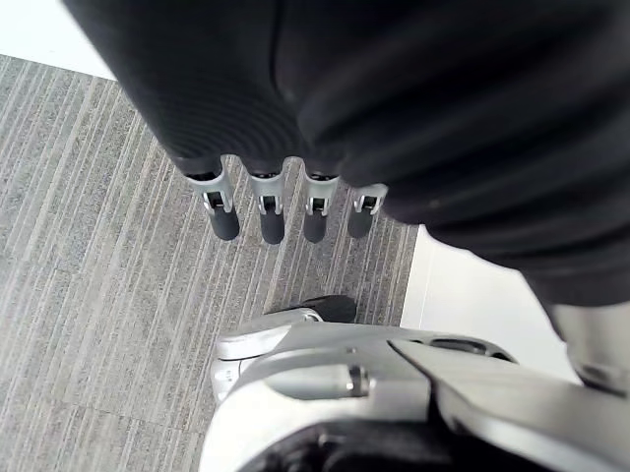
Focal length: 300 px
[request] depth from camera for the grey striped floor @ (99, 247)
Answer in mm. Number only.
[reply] 520
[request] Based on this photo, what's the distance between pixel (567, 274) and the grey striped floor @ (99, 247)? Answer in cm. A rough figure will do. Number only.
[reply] 63
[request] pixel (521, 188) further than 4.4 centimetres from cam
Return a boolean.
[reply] true
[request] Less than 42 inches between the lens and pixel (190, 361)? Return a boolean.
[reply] true
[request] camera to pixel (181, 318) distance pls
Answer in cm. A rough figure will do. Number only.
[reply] 52
